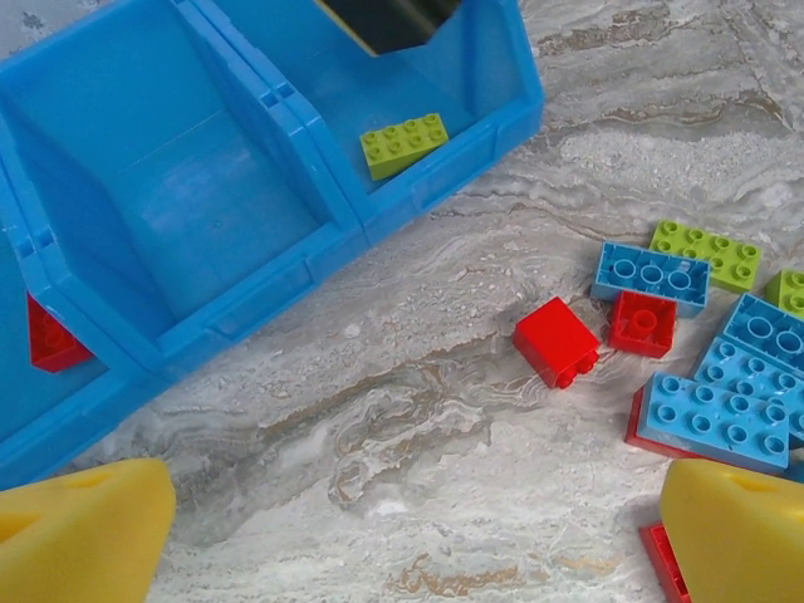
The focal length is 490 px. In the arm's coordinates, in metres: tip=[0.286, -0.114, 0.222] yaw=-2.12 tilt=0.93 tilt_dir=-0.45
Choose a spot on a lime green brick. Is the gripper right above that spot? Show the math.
Lime green brick: pixel (395, 147)
Spot straight below the gripper: (466, 533)
Error right in the picture ≈ -0.038 m
Error up in the picture ≈ 0.263 m
Picture right, in the arm's axes = (cos(yaw), sin(yaw)) = (cos(-2.12), sin(-2.12)) = (-0.522, -0.853)
Picture up, in the arm's axes = (-sin(yaw), cos(yaw)) = (0.853, -0.522)
Move = error right × picture right + error up × picture up = -0.038 × (-0.522, -0.853) + 0.263 × (0.853, -0.522) = (0.244, -0.105) m
New position = tip + move = (0.286, -0.114) + (0.244, -0.105) = (0.530, -0.219) m
Distance to move = √(0.244² + (-0.105)²) = 0.266 m
Lined up (within 0.02 m)? 0.266 ≥ 0.02, so no
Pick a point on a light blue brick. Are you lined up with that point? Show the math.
Light blue brick: pixel (626, 269)
Spot straight below the gripper: (466, 533)
Error right in the picture ≈ 0.110 m
Error up in the picture ≈ 0.151 m
Picture right, in the arm's axes = (cos(yaw), sin(yaw)) = (cos(-2.12), sin(-2.12)) = (-0.522, -0.853)
Picture up, in the arm's axes = (-sin(yaw), cos(yaw)) = (0.853, -0.522)
Move = error right × picture right + error up × picture up = 0.110 × (-0.522, -0.853) + 0.151 × (0.853, -0.522) = (0.071, -0.173) m
New position = tip + move = (0.286, -0.114) + (0.071, -0.173) = (0.357, -0.287) m
Distance to move = √(0.071² + (-0.173)²) = 0.187 m
Lined up (within 0.02 m)? 0.187 ≥ 0.02, so no
